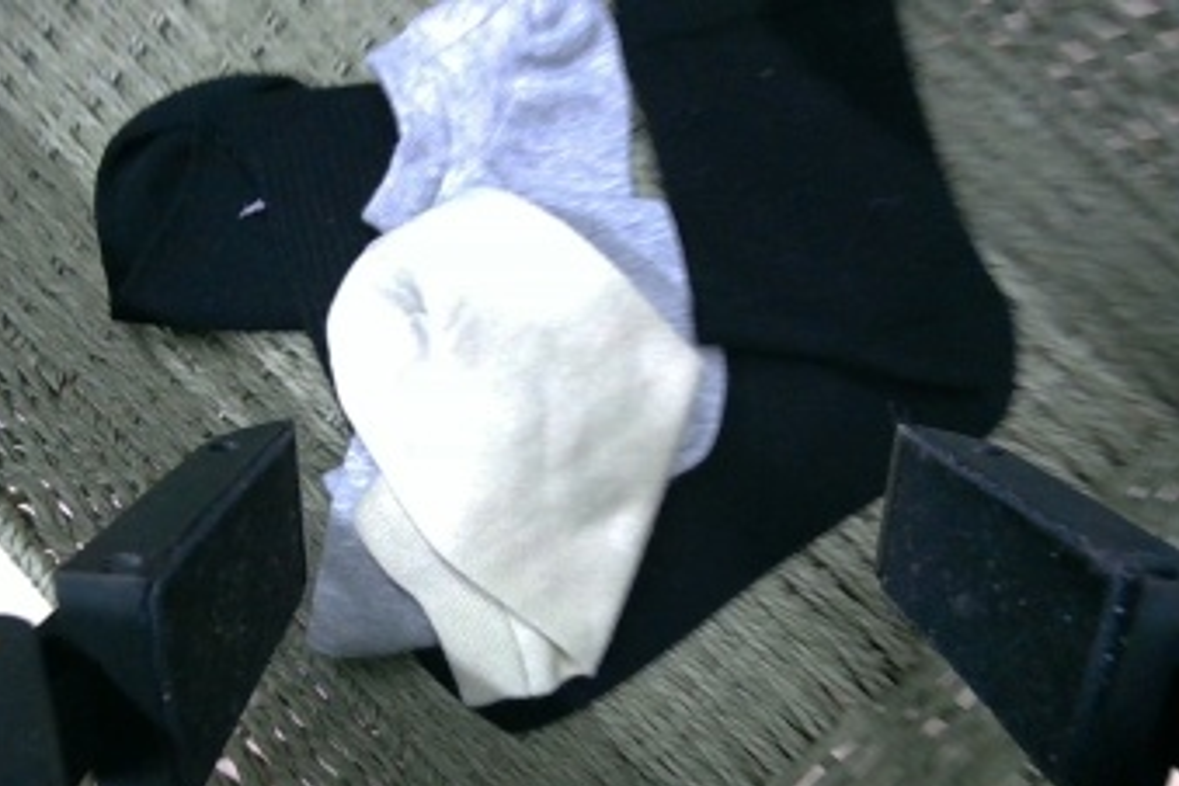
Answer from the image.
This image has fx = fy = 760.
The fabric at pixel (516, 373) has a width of 8.0 cm.
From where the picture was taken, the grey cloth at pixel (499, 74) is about 19.4 cm away.
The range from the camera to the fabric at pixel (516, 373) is 17.1 cm.
